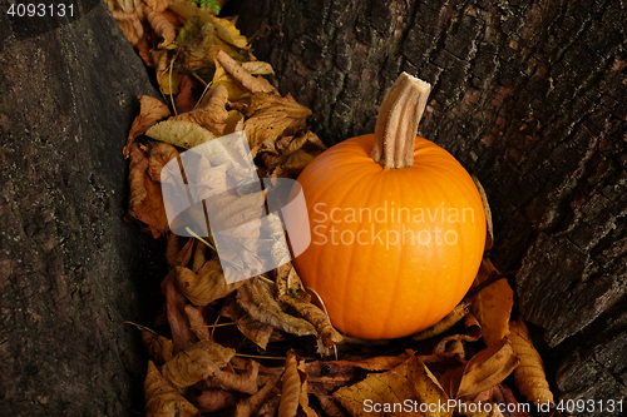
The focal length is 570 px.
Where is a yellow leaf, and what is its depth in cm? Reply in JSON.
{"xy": [529, 366], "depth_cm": 42.6}
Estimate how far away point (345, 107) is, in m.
0.502
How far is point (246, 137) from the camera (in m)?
0.474
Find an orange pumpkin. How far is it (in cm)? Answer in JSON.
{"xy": [391, 226], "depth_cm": 39.4}
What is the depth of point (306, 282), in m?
0.433
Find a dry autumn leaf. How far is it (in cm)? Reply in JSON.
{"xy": [146, 194], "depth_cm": 41.3}
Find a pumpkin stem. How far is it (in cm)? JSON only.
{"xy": [400, 122], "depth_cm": 41.3}
